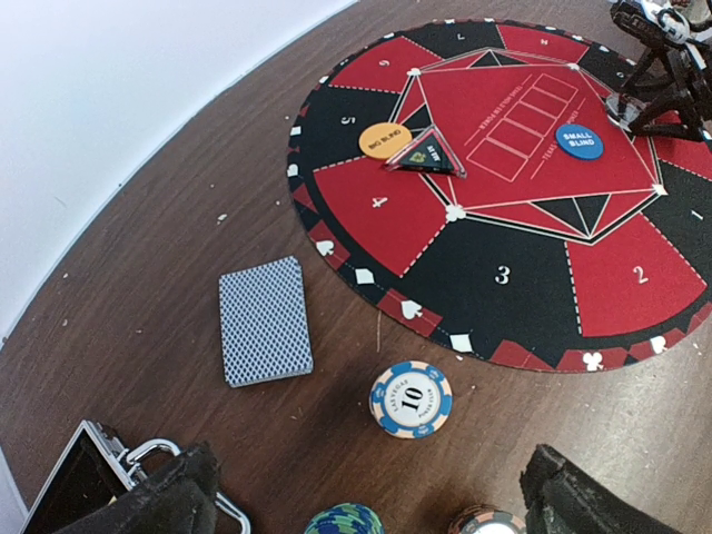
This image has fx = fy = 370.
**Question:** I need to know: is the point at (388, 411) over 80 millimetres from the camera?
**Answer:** yes

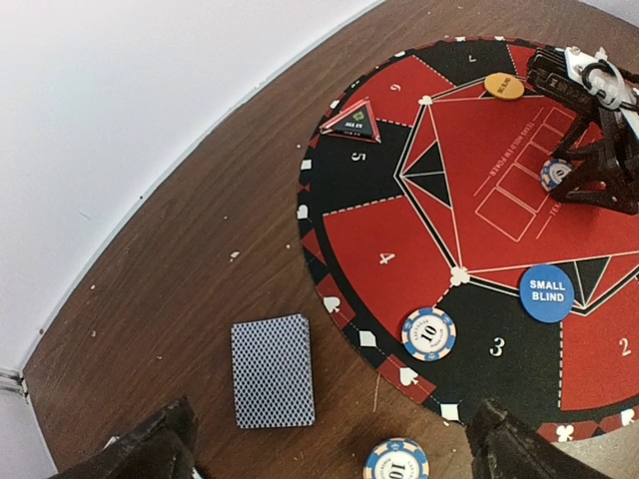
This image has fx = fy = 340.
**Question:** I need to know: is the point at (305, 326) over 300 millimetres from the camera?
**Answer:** no

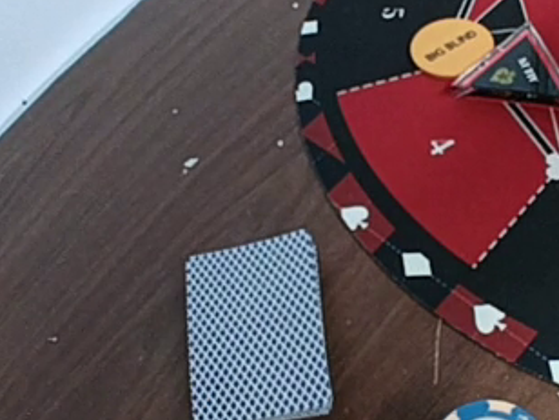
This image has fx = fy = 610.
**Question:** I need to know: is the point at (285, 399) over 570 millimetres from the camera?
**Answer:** no

